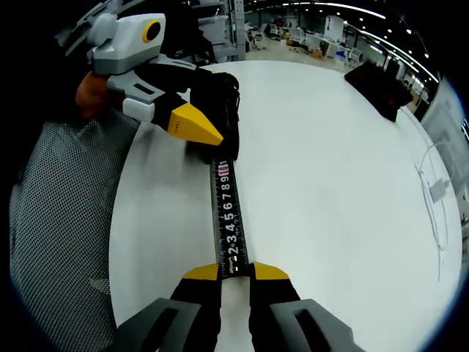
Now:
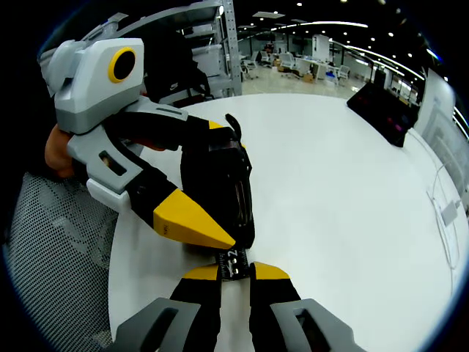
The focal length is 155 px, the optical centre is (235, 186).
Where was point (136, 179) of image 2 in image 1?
[161, 97]
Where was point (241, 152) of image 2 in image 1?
[234, 84]
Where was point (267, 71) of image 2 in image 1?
[275, 43]
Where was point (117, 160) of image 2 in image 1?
[147, 87]
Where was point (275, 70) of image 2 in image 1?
[283, 43]
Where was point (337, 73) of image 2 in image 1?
[348, 54]
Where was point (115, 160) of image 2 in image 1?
[146, 87]
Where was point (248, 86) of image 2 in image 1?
[254, 55]
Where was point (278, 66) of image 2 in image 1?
[287, 39]
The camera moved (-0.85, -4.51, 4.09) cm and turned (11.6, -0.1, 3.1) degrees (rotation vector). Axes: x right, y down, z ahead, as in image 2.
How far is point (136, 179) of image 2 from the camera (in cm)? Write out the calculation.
Match in image 1: (161, 97)
Lens distortion: too large to triangulate
Estimated depth ≈ 8.0 cm
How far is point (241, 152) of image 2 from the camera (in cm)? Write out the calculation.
Match in image 1: (234, 84)
Lens distortion: too large to triangulate
Estimated depth ≈ 9.1 cm
